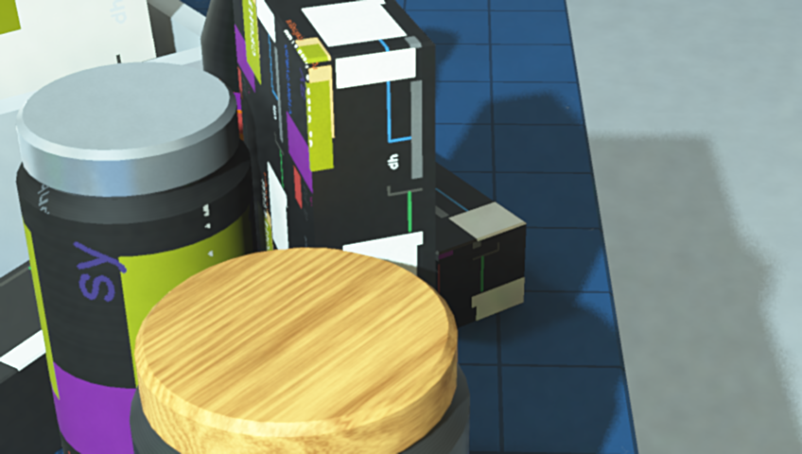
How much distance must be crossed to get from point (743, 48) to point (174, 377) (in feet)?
7.697

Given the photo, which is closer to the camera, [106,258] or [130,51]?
[106,258]

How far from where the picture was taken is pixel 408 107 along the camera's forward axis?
13.40 inches

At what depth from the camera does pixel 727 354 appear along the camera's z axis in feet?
5.581

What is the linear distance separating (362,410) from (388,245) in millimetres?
84

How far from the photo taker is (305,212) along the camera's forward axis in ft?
1.170

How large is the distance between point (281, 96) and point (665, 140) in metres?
1.898

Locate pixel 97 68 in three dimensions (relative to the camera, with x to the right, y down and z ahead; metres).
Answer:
(-0.091, -0.047, 0.413)

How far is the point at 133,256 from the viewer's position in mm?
379

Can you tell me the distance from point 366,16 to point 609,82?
6.840 ft

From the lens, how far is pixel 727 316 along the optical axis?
177.2 centimetres

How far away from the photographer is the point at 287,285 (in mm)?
322

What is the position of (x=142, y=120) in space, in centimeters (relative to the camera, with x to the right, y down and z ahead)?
(-7.2, -2.9, 38.2)

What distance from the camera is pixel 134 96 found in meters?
0.396

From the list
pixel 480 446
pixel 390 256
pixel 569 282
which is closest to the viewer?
pixel 390 256

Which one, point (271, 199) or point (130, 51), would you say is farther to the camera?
point (130, 51)

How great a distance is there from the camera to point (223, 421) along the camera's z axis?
28.0cm

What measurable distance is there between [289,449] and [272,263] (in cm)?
6.3

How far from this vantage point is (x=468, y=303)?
54.4 cm

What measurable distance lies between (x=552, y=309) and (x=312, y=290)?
253 millimetres

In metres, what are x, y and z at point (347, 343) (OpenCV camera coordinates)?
(-0.012, 0.026, 0.301)

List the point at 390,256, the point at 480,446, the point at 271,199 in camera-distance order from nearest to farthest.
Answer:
1. the point at 390,256
2. the point at 271,199
3. the point at 480,446
